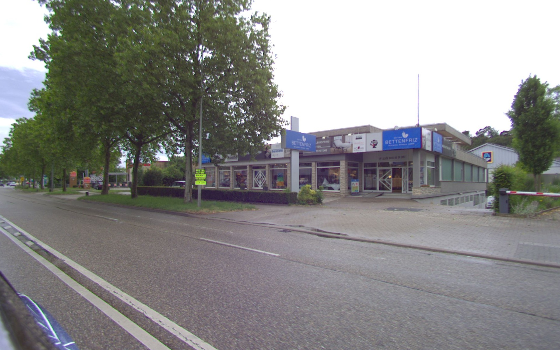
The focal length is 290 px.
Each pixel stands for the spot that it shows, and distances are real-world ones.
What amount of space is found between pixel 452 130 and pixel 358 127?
39.6 feet

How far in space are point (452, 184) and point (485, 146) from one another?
4542 cm

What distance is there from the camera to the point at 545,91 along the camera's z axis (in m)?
14.8

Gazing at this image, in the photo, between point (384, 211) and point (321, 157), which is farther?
point (321, 157)

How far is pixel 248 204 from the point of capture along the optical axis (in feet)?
67.3

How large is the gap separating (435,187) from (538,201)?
12147 mm

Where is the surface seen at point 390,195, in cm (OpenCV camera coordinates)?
(968, 178, 2439)

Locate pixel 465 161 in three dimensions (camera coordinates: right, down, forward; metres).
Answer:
(21.55, -1.39, 33.07)

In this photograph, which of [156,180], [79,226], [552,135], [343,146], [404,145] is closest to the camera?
[79,226]

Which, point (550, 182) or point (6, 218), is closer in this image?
point (6, 218)

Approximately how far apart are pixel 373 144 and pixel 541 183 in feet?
34.5

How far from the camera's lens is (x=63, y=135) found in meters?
18.7

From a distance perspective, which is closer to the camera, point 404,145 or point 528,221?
point 528,221

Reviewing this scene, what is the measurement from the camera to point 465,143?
4669cm

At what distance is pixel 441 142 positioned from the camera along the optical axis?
2424cm

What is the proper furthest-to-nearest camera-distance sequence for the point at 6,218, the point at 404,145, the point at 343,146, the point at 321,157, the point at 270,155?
the point at 270,155 > the point at 321,157 > the point at 343,146 > the point at 404,145 > the point at 6,218

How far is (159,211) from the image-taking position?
661 inches

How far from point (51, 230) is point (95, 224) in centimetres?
192

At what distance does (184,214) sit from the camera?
14989mm

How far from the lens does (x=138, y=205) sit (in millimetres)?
19133

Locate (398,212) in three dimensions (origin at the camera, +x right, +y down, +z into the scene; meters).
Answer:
(5.98, 1.80, 14.14)

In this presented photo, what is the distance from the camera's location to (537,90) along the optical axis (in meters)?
14.7

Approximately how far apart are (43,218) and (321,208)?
44.4ft
